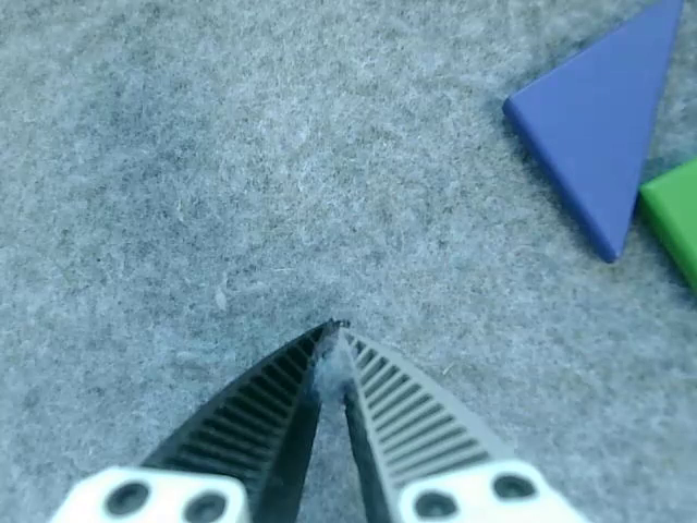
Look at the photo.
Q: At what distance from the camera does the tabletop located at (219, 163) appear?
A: Along the camera's viewing axis, the tabletop located at (219, 163) is 14.4 cm out.
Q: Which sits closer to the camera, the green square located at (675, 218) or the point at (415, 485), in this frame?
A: Of the green square located at (675, 218) and the point at (415, 485), the shallower in depth is the point at (415, 485).
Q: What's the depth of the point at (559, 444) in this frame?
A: In camera coordinates, the point at (559, 444) has a depth of 11.6 cm.
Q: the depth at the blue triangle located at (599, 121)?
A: The blue triangle located at (599, 121) sits 11.1 cm from the camera.
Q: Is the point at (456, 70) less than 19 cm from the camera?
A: yes
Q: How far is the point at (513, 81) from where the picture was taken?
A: The point at (513, 81) appears at a camera distance of 12.5 cm.
